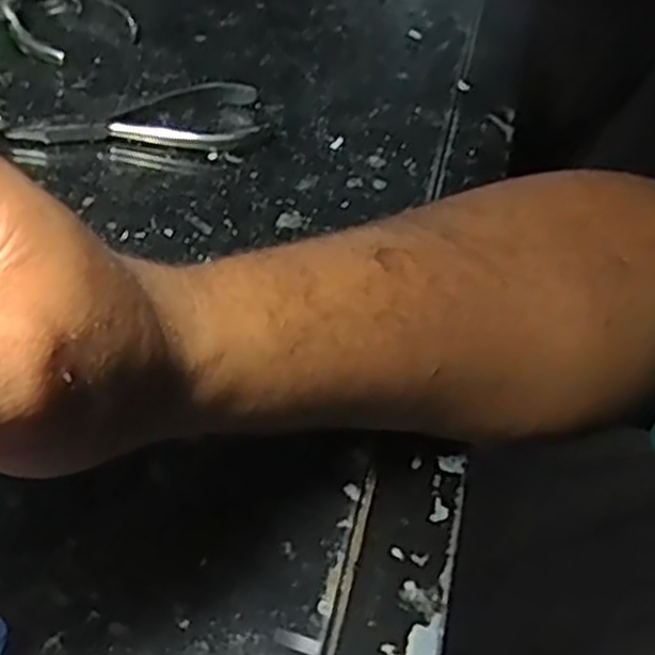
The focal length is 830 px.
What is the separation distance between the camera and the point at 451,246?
0.854 feet

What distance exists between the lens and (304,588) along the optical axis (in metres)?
0.26

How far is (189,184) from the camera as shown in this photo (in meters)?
0.38

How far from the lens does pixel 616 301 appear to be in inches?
11.22

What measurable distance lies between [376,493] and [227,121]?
0.741 feet

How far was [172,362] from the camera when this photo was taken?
184 millimetres

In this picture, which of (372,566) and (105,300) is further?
(372,566)

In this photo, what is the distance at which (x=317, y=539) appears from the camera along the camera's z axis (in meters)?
0.27

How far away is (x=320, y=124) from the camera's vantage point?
0.43m

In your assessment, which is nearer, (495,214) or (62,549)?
(62,549)

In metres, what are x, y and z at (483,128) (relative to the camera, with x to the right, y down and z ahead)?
(0.078, -0.103, 0.458)

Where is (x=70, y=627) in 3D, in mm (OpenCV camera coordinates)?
(-75, 89, 233)

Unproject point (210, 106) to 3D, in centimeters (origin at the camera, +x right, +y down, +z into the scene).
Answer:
(-6.1, -11.3, 42.7)

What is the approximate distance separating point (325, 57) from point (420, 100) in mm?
61

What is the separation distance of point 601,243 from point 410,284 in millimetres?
83

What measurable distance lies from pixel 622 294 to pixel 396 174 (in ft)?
0.51

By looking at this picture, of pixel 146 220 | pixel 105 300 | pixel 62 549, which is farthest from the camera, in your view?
pixel 146 220

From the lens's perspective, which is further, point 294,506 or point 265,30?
point 265,30

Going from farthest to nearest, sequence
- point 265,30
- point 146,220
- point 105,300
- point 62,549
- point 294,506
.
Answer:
1. point 265,30
2. point 146,220
3. point 294,506
4. point 62,549
5. point 105,300

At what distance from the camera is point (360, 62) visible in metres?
0.48

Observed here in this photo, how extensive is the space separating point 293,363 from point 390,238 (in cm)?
5.6

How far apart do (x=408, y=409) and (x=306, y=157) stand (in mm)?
190

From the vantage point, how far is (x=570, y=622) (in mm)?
1114
